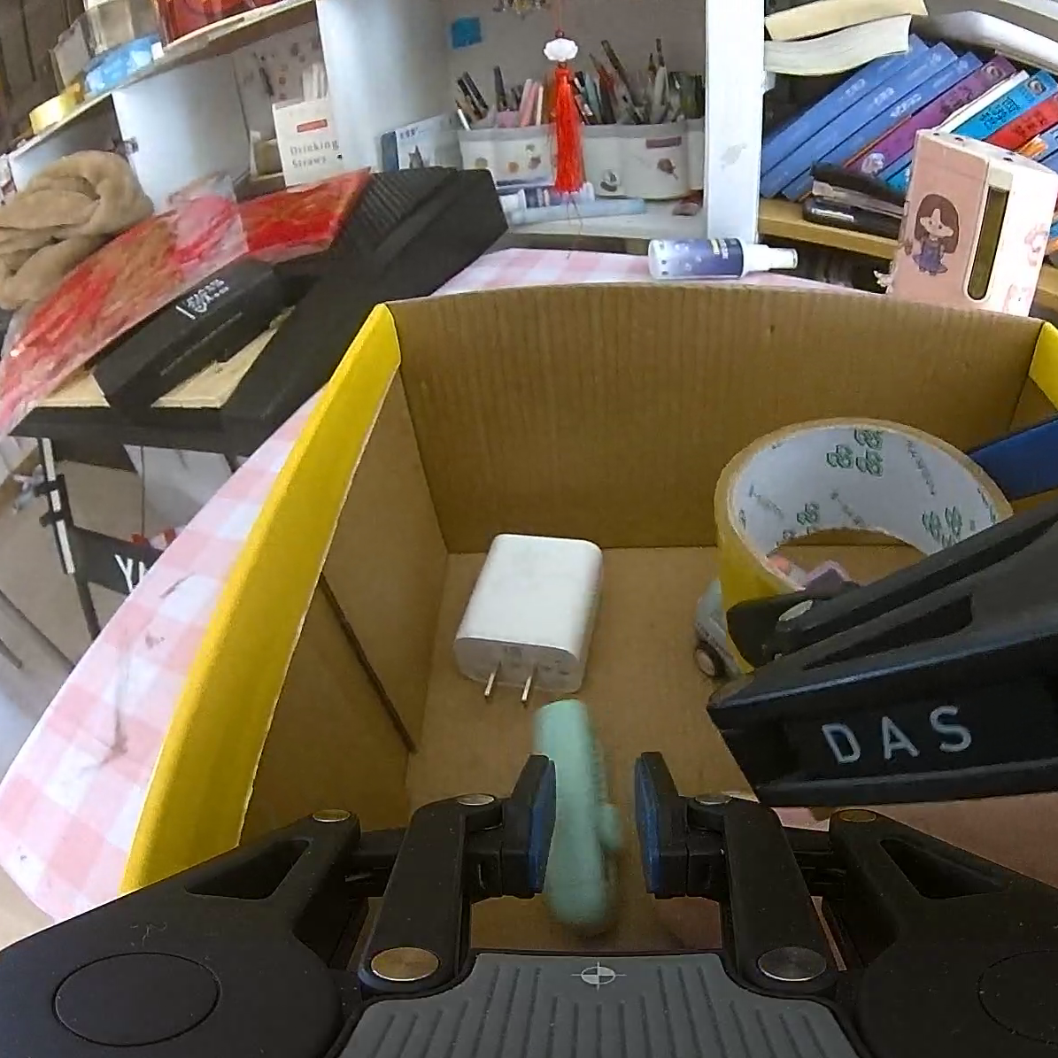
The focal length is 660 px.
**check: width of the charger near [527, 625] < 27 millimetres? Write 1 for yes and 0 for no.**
0

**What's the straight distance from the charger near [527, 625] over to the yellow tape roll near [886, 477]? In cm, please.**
Somewhere around 12.6 centimetres.

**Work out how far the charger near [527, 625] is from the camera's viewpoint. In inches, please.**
Roughly 8.6 inches.

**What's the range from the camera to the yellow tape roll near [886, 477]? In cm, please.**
The depth is 19.2 centimetres.

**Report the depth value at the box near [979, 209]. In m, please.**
Roughly 0.235 metres from the viewpoint.

